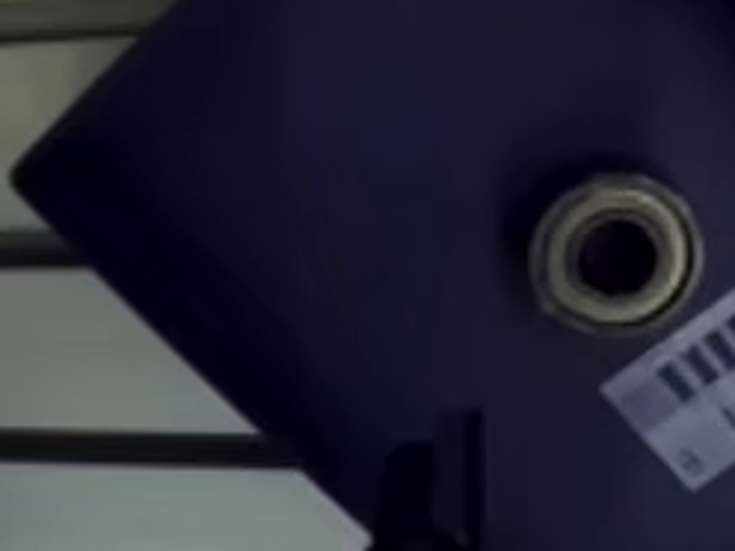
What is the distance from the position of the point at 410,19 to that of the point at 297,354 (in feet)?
0.241

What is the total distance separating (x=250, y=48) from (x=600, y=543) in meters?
0.135

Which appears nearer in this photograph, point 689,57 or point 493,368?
point 689,57

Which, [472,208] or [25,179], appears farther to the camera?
[472,208]

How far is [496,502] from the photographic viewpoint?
0.250m

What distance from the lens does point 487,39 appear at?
215 mm

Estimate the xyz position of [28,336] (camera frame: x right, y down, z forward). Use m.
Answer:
(-0.077, 0.013, 0.251)

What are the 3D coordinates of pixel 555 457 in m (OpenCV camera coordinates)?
(0.041, 0.040, 0.245)

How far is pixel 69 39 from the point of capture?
0.742 feet

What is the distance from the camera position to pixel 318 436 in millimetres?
236

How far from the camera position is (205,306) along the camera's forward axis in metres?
0.231

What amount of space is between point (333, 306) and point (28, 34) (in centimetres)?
8.7

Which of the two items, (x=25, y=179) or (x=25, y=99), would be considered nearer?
(x=25, y=179)

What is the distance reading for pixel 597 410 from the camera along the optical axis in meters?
0.240

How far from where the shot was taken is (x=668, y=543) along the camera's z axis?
254 millimetres

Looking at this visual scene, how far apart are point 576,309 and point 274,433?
6.4cm

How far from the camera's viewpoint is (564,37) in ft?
0.700

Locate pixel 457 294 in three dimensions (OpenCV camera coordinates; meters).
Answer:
(0.019, 0.004, 0.233)

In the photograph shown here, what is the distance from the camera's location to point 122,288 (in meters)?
0.209

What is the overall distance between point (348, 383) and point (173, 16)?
0.089m
